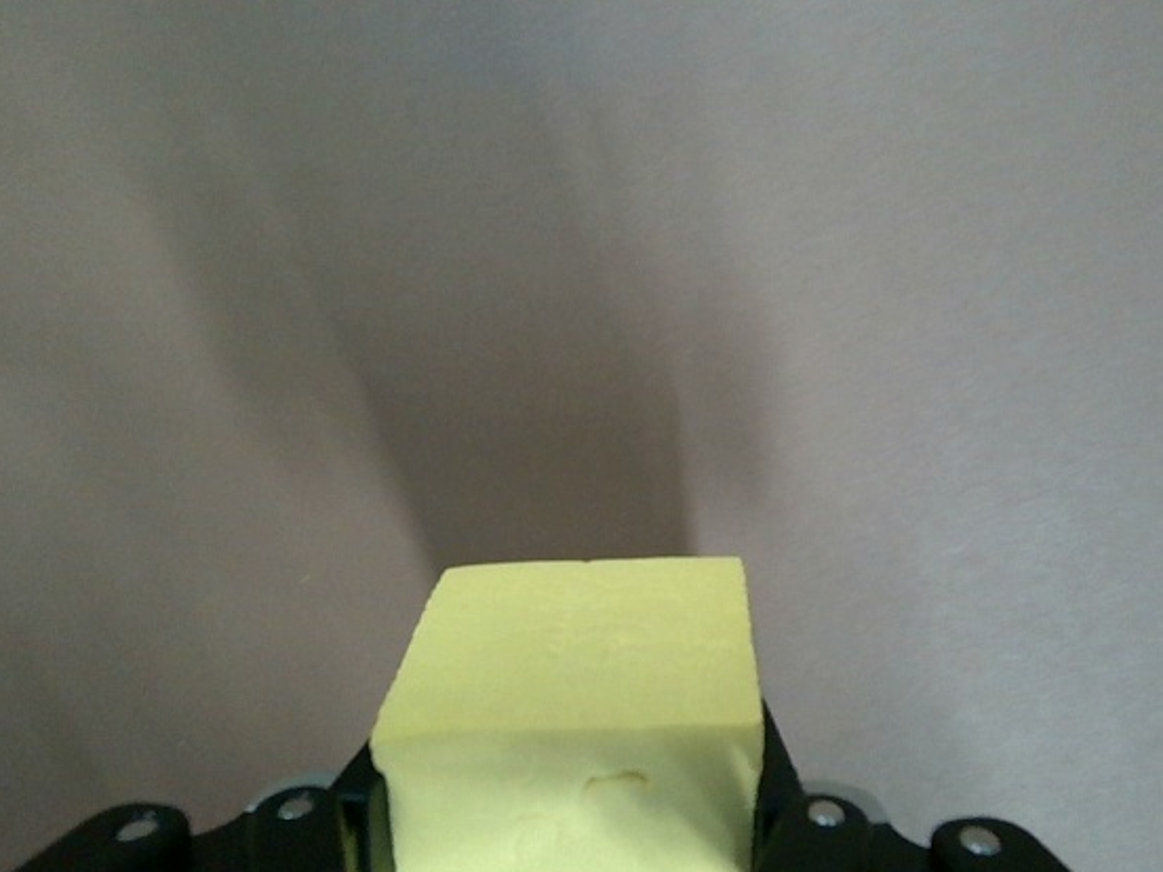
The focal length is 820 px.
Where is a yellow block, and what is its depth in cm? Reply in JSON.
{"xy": [567, 736], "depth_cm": 11.5}
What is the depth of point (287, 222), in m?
0.211
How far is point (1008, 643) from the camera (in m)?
0.208
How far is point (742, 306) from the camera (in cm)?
19.9
